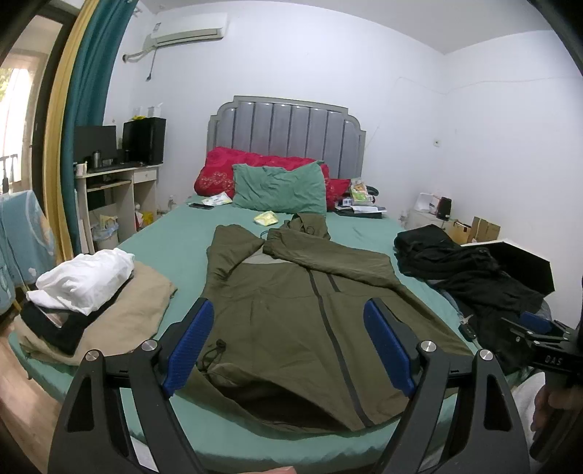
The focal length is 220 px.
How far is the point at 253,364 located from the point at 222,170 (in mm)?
1428

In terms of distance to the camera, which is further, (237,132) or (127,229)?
(237,132)

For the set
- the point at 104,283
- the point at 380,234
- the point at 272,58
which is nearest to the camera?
the point at 104,283

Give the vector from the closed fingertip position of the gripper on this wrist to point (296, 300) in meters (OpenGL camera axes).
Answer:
(0.018, -0.110, -0.395)

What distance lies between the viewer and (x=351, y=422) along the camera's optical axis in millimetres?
226

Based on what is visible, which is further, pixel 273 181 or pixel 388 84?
pixel 388 84

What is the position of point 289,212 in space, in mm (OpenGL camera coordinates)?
(4, 160, -1339)

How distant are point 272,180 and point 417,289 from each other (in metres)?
1.060

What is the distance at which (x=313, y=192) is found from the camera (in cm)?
132.6

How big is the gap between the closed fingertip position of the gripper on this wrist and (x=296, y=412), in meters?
0.223

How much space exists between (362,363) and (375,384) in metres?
0.053

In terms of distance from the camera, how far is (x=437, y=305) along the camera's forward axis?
0.536 m

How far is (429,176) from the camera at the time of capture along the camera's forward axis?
2136mm

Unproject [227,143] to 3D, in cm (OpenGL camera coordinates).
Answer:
(-54.4, 84.5, -180.6)

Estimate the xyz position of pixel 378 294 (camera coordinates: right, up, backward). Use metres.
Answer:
(0.244, -0.151, -0.571)

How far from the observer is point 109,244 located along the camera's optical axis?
4.127ft

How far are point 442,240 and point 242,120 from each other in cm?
176.2

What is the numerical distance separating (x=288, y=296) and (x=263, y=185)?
99.1cm

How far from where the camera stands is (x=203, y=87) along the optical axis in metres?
1.609

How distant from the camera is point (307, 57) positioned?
1605 mm

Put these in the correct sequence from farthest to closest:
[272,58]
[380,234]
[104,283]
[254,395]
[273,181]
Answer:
[272,58] > [273,181] > [380,234] > [104,283] > [254,395]

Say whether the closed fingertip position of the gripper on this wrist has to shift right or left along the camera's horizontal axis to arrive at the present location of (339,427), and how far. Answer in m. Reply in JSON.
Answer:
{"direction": "right", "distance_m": 0.069}

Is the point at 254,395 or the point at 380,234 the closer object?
the point at 254,395

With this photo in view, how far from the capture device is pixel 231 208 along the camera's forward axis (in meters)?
1.360

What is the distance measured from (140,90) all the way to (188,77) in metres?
0.549

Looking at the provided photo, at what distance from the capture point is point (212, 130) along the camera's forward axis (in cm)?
174.9

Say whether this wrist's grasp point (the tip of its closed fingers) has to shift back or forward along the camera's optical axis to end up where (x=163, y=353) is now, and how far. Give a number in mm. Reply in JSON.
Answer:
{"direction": "back", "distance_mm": 65}
